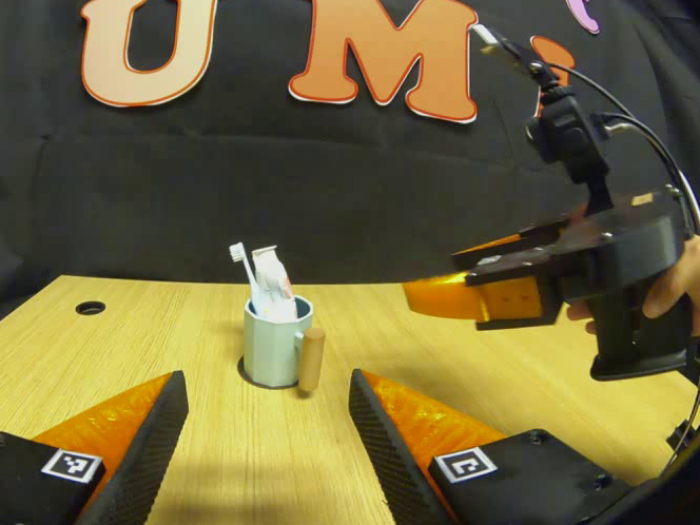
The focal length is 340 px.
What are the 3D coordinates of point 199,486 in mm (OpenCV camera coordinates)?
(-110, 224, 208)

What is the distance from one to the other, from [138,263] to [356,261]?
0.436 meters

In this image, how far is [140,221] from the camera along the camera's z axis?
52.5 centimetres

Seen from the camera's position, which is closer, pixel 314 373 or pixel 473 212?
pixel 314 373

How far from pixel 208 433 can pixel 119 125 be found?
561 millimetres

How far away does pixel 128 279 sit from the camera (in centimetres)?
56.5

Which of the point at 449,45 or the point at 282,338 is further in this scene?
the point at 449,45

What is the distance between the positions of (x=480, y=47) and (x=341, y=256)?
1.928 ft

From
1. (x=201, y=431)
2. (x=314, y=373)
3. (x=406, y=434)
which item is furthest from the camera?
(x=314, y=373)

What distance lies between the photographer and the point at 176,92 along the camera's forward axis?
1.457ft

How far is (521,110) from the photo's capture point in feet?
2.023

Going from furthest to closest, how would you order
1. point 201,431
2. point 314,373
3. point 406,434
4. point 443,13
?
1. point 443,13
2. point 314,373
3. point 201,431
4. point 406,434

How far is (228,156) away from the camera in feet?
1.711

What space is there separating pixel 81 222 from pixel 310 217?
0.450m

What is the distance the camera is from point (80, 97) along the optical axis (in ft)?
1.272

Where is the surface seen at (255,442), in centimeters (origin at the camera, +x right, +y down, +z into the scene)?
(-8.0, 20.3, 28.0)

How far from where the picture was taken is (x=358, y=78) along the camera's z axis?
0.516m

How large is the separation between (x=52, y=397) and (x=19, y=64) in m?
0.699

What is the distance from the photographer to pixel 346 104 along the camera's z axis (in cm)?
53.4

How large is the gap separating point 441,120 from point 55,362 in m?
0.778

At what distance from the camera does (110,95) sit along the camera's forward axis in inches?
16.02

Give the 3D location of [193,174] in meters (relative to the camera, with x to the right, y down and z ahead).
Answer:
(-0.266, -0.174, 0.518)
